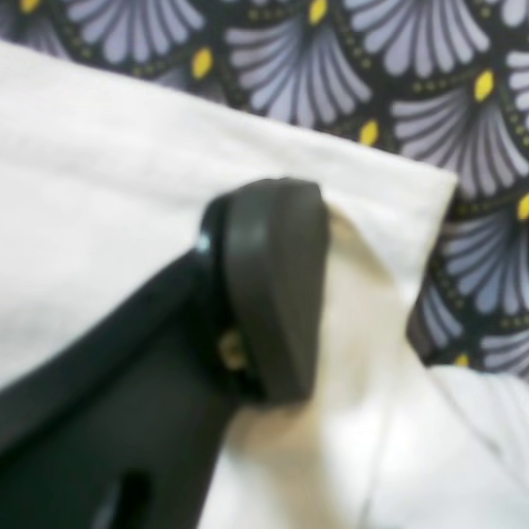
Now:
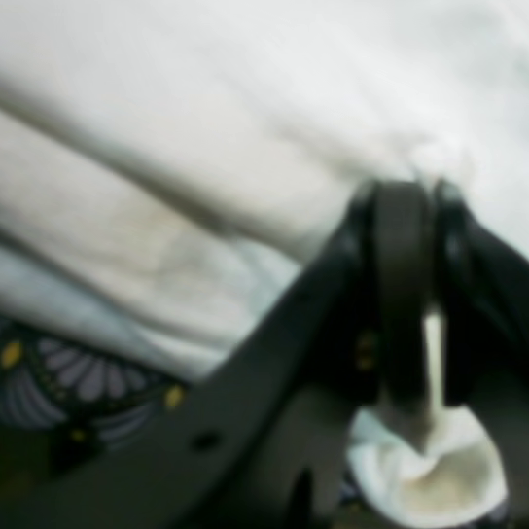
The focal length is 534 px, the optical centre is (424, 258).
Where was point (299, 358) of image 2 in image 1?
on the gripper
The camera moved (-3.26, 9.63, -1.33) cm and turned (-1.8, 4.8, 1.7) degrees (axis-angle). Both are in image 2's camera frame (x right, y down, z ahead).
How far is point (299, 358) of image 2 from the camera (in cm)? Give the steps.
Same point in image 1: it moves with the camera, so can't triangulate
Estimated depth ≈ 7.1 cm
